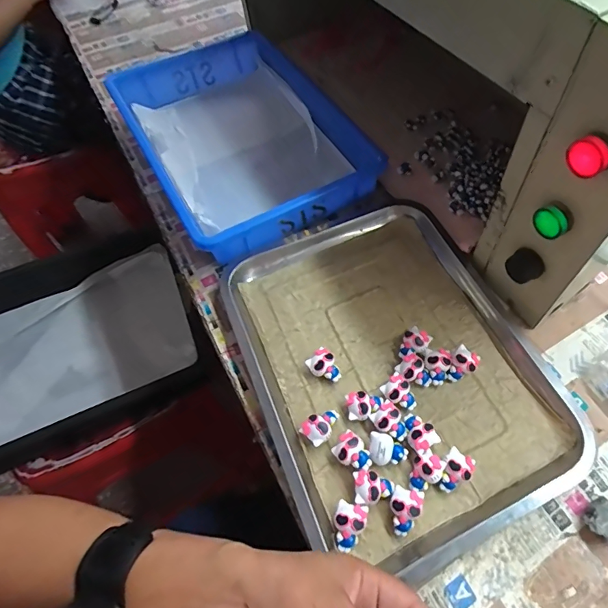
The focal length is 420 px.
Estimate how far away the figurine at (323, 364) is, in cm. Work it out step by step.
Edge pixels: (313, 353), (338, 380)
True size ≈ 3.7 cm
Apparent size = √((338 − 313)² + (380 − 353)²) = 37 px
Distance = focal length × true size / apparent size = 420 × 3.7 / 37 = 42.0 cm
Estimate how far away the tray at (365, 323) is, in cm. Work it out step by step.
Edge pixels: (289, 241), (483, 543)
True size ≈ 37.1 cm
Apparent size = √((483 − 289)² + (543 − 241)²) = 359 px
Distance = focal length × true size / apparent size = 420 × 37.1 / 359 = 43.4 cm
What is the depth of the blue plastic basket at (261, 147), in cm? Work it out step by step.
Edge pixels: (203, 47), (304, 229)
True size ≈ 29.9 cm
Apparent size = √((304 − 203)² + (229 − 47)²) = 208 px
Distance = focal length × true size / apparent size = 420 × 29.9 / 208 = 60.4 cm
